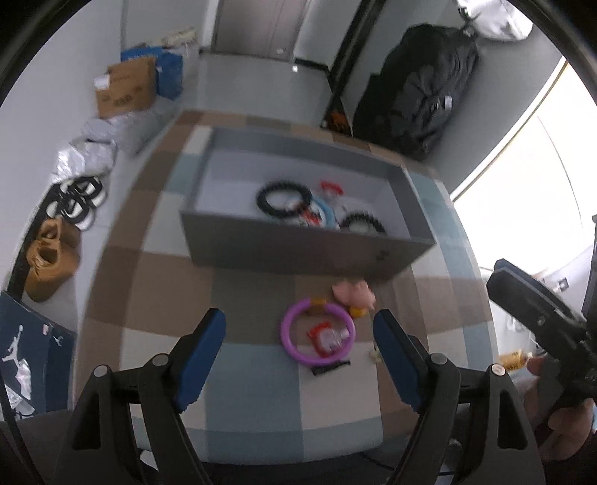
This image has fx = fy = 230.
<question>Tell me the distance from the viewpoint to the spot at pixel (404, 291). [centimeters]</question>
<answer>The camera is 20.4 centimeters from the spot at pixel (404, 291).</answer>
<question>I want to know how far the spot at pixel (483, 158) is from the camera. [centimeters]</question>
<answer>32.6 centimeters or so.</answer>
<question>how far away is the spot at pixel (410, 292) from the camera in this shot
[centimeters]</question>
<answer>Depth: 20.6 centimeters.</answer>
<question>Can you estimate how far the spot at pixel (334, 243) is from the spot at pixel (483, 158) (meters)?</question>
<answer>Roughly 0.445 meters in a straight line.</answer>
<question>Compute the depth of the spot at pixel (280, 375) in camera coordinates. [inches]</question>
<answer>5.5 inches.</answer>
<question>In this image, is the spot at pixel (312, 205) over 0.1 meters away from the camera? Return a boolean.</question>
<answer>True</answer>
